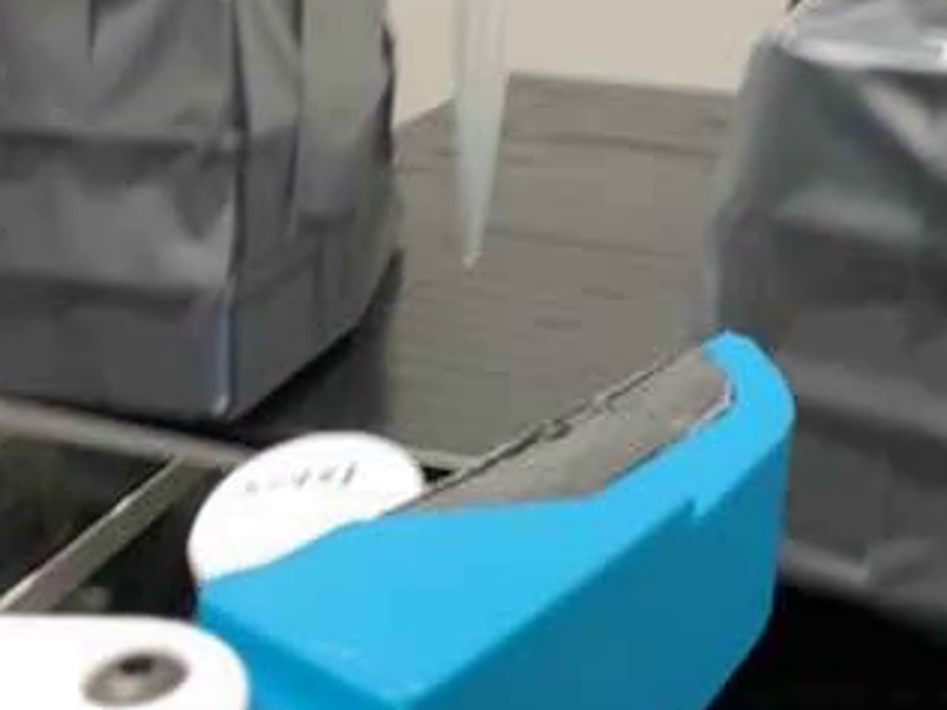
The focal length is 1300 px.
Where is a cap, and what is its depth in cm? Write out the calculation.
Position in the image: (304, 504)
Endpoints: (191, 538), (401, 449)
Apparent size = sqrt((401 - 191)^2 + (538 - 449)^2) = 228 px
Physical size ≈ 3.8 cm
Depth = focal length * physical size / apparent size = 1300 * 3.8 / 228 = 21.7 cm
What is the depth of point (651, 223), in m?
0.52
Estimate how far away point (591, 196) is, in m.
0.56
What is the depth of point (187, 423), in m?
0.33
